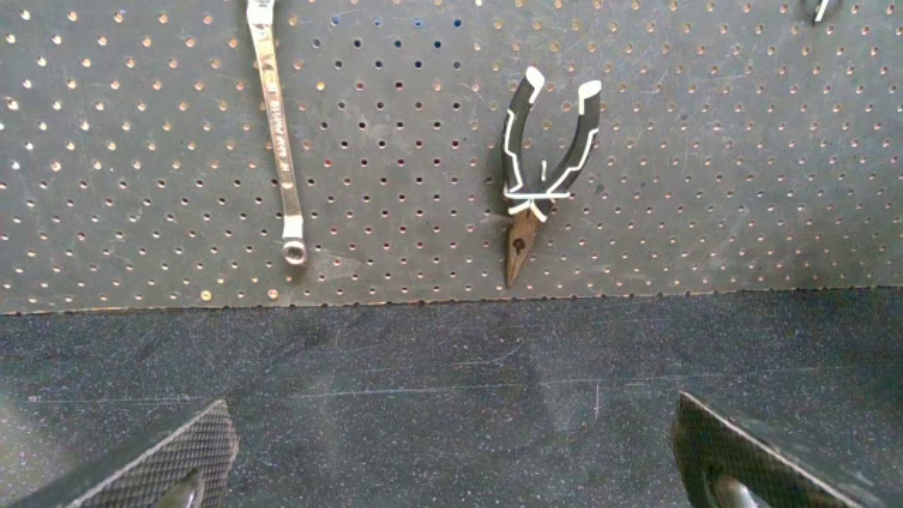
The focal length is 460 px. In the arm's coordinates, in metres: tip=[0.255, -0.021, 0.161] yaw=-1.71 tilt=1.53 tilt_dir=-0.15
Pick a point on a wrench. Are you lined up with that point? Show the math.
Wrench: at (261, 50)
Where the gripper would land if lowered straight down: below the picture
Gap right in the picture ≈ -0.123 m
Gap up in the picture ≈ 0.224 m
Picture right, in the arm's axes = (cos(yaw), sin(yaw)) = (cos(-1.71), sin(-1.71)) = (-0.139, -0.990)
Picture up, in the arm's axes = (-sin(yaw), cos(yaw)) = (0.990, -0.139)
Move = gap right × picture right + gap up × picture up = -0.123 × (-0.139, -0.990) + 0.224 × (0.990, -0.139) = (0.239, 0.091) m
Target = tip + move = (0.255, -0.021) + (0.239, 0.091) = (0.494, 0.070) m
Length of the move = √(0.239² + 0.091²) = 0.256 m
Lined up (within 0.02 m)? 0.256 ≥ 0.02, so no
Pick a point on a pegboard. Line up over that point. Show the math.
Pegboard: at (738, 188)
Where the gripper would land if lowered straight down: below the picture
Gap right in the picture ≈ 0.218 m
Gap up in the picture ≈ 0.282 m
Picture right, in the arm's axes = (cos(yaw), sin(yaw)) = (cos(-1.71), sin(-1.71)) = (-0.139, -0.990)
Picture up, in the arm's axes = (-sin(yaw), cos(yaw)) = (0.990, -0.139)
Move = gap right × picture right + gap up × picture up = 0.218 × (-0.139, -0.990) + 0.282 × (0.990, -0.139) = (0.249, -0.255) m
Target = tip + move = (0.255, -0.021) + (0.249, -0.255) = (0.504, -0.276) m
Length of the move = √(0.249² + (-0.255)²) = 0.356 m
Lined up to begin with (within 0.02 m)? 0.356 ≥ 0.02, so no
